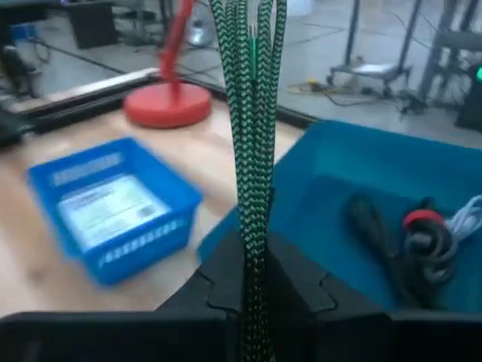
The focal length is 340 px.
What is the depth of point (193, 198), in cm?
29.3
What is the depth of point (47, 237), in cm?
33.4
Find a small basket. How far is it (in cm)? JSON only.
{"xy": [119, 203], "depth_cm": 34.2}
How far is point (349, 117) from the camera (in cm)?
256.2
